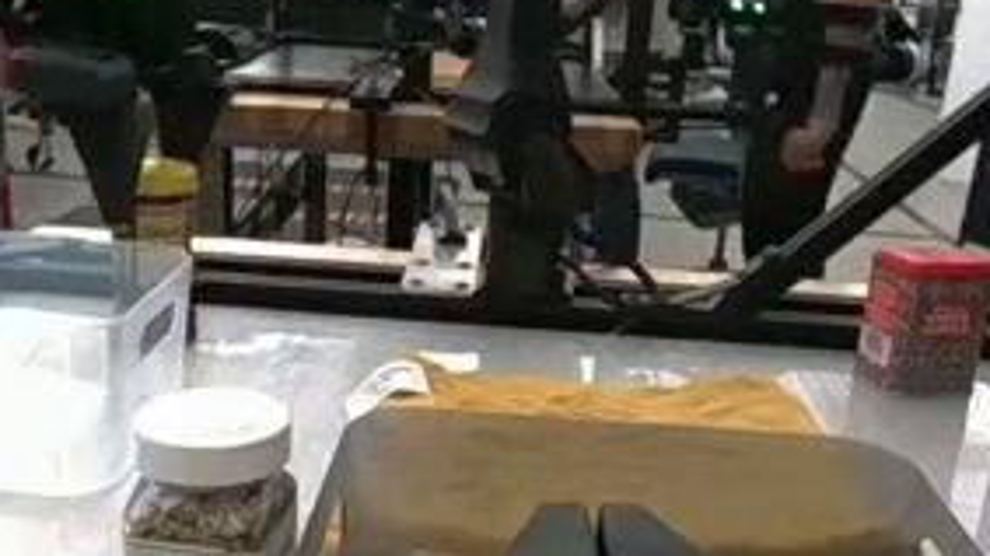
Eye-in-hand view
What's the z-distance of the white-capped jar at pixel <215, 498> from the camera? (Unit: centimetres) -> 31.6 cm
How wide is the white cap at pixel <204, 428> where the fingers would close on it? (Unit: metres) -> 0.041 m
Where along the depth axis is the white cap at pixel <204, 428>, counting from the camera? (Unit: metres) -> 0.317 m
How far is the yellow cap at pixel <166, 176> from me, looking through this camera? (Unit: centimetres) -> 57.7 cm
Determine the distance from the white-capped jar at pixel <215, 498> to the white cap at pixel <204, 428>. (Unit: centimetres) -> 2.0 cm
